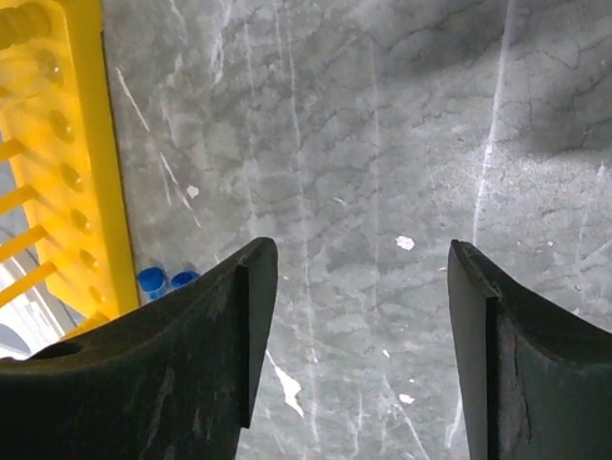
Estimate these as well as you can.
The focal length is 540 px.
How far am I from the yellow rack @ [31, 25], measured at the fingertips in cm?

17.5

